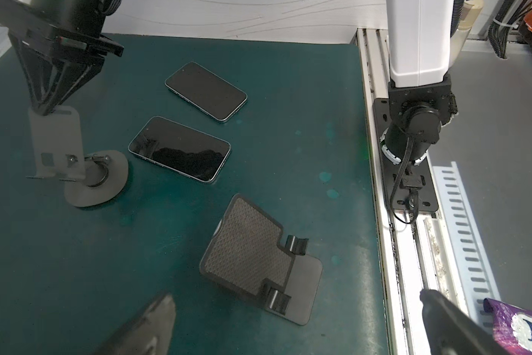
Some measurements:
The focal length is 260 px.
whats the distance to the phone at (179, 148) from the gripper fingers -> roughly 35.7 cm
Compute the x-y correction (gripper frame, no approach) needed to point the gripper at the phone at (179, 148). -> 18.3 cm to the left, then 7.3 cm down
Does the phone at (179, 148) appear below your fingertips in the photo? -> no
